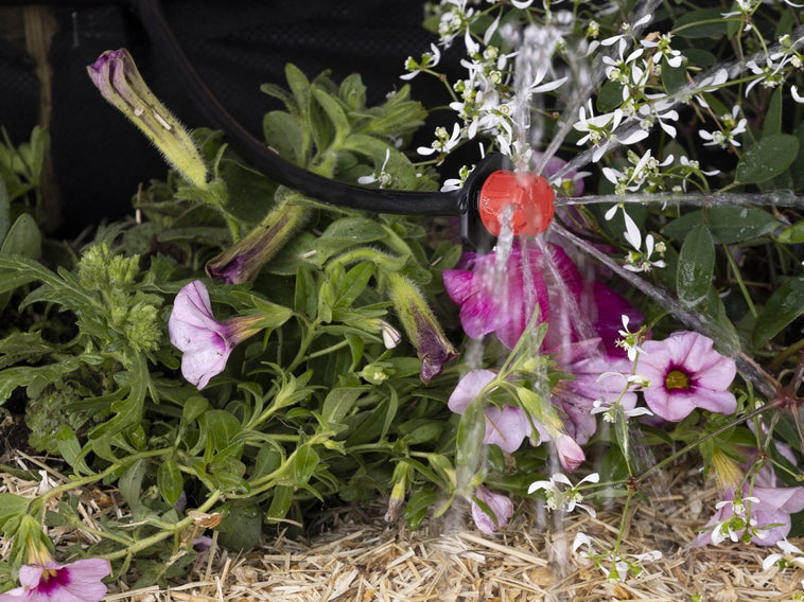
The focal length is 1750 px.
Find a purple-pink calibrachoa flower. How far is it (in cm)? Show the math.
Position in the image: (206, 334)
Edge pixels: (193, 281), (214, 375)
Size in the image = √((214 − 193)² + (375 − 281)²) = 96 px
True size ≈ 2.3 cm
Distance from the camera = focal length × true size ÷ size in the image = 1750 × 2.3 ÷ 96 = 41.9 cm
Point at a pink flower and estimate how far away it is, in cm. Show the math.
Position in the image: (536, 295)
Edge pixels: (442, 277), (640, 318)
Size in the image = √((640 − 442)² + (318 − 277)²) = 202 px
True size ≈ 5.1 cm
Distance from the camera = focal length × true size ÷ size in the image = 1750 × 5.1 ÷ 202 = 44.2 cm
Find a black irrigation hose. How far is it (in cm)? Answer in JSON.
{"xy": [254, 145], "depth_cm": 45.7}
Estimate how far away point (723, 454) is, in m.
0.434
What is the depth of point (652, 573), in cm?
43.3
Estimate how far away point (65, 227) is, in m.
0.581
